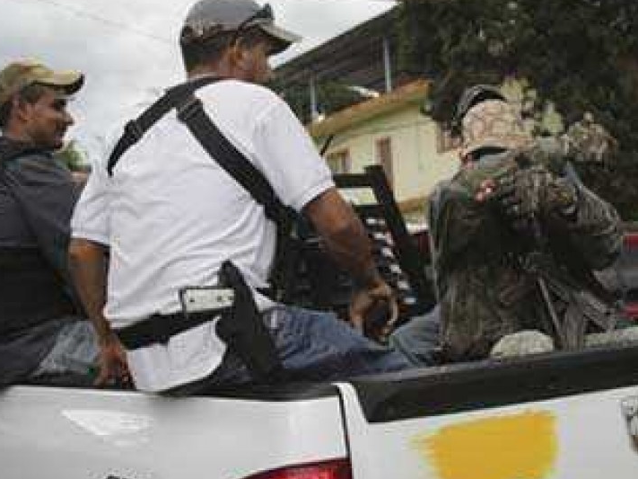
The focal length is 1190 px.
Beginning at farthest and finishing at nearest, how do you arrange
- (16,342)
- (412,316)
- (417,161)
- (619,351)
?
1. (417,161)
2. (412,316)
3. (16,342)
4. (619,351)

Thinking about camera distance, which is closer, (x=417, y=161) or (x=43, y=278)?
(x=43, y=278)

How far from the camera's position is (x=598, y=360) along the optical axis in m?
2.42

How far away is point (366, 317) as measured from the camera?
3.12 m

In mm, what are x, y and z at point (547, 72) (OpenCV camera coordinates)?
(4301, -3138, 22444)

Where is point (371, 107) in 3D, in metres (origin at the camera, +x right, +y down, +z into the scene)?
(1.37, -3.48, 31.47)

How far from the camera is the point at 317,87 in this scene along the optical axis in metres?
41.6

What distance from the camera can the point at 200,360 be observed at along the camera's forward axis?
251 cm

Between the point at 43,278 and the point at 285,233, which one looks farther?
the point at 43,278

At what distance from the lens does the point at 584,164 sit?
12.1 feet

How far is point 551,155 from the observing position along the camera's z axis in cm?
357

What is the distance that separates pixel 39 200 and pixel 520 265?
148 centimetres

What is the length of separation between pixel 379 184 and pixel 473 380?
7.62ft

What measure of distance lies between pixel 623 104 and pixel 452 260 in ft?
64.6

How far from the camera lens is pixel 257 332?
2.48m

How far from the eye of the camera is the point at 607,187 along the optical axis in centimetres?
2173

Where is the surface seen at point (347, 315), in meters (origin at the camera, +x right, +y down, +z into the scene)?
(0.09, 0.24, 3.71)

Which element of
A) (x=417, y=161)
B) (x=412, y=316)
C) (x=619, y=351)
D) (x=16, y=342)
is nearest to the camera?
(x=619, y=351)

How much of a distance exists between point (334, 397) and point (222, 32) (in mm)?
1153

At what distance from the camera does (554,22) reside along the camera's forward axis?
22.6 m

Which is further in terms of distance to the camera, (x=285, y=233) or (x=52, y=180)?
(x=52, y=180)

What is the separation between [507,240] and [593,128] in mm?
430

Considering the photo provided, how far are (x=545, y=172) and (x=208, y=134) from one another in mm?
1183
